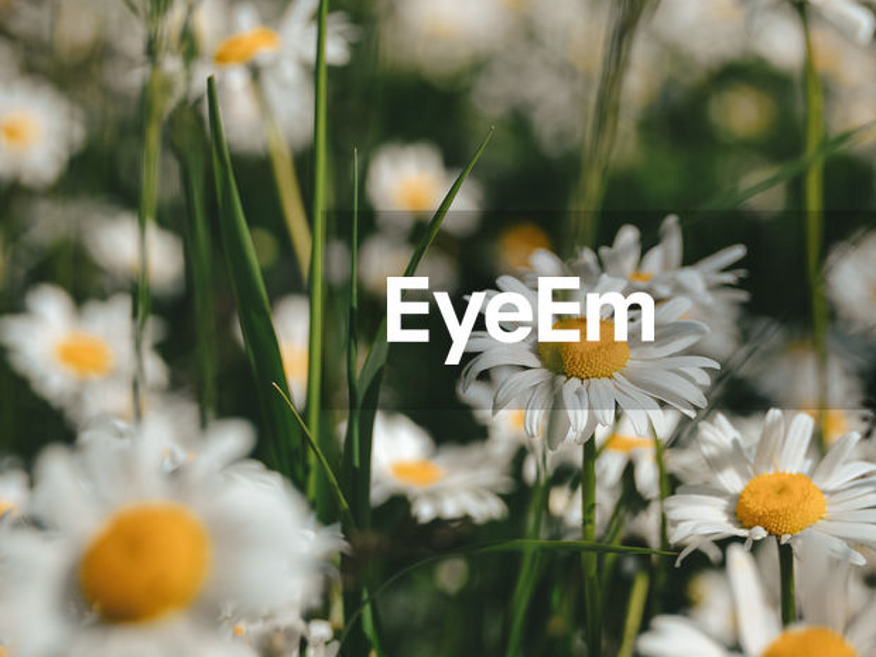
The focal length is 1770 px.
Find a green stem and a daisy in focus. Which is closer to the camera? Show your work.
Green stem: at (814, 208), depth ~ 38.3 cm
Daisy in focus: at (787, 492), depth ~ 29.5 cm
Compare the depths: 29.5 < 38.3
Closer: daisy in focus
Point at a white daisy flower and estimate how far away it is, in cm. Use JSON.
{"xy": [808, 643], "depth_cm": 25.7}
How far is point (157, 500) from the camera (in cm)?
24.2
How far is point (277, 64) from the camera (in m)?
0.418
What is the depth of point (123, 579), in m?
0.231
